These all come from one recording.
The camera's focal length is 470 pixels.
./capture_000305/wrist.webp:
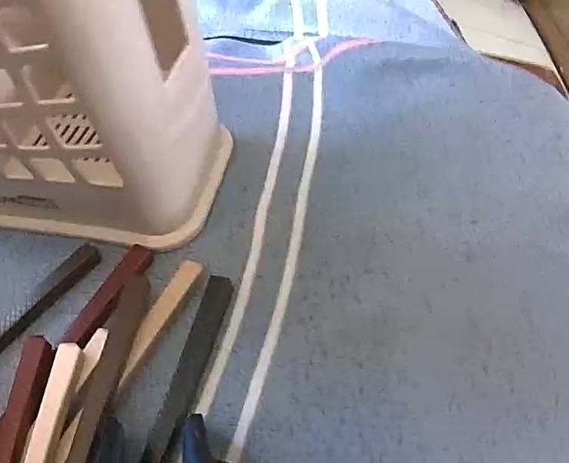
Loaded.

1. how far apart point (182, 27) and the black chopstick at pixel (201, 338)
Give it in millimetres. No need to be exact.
94
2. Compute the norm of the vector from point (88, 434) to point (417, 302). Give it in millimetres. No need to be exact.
100
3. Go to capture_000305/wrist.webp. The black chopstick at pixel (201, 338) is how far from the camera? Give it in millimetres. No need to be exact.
132
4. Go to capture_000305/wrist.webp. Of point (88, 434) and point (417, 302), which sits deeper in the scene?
point (417, 302)
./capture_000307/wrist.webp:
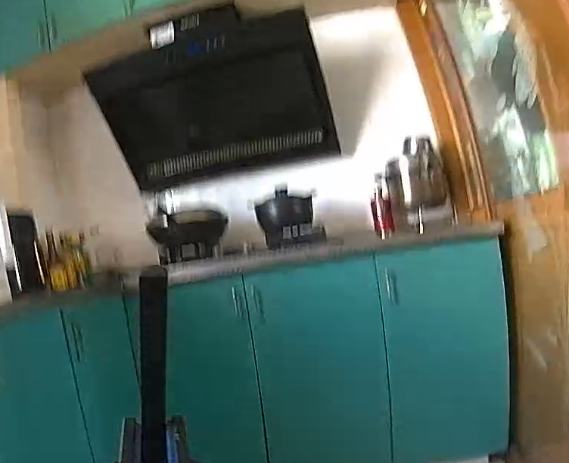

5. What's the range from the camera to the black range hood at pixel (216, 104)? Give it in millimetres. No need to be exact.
1747
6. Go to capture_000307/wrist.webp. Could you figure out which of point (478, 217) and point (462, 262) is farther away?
point (478, 217)
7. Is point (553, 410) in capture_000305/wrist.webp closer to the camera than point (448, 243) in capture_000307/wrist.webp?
yes
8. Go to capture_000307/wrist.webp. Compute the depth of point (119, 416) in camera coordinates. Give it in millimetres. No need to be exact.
1267
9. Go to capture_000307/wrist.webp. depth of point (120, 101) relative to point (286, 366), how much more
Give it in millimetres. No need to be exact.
317
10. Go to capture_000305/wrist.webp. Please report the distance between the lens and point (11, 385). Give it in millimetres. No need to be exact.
121
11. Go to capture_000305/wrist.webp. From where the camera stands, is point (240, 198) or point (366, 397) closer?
point (366, 397)
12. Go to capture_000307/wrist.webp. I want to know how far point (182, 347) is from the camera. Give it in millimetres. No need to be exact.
1436
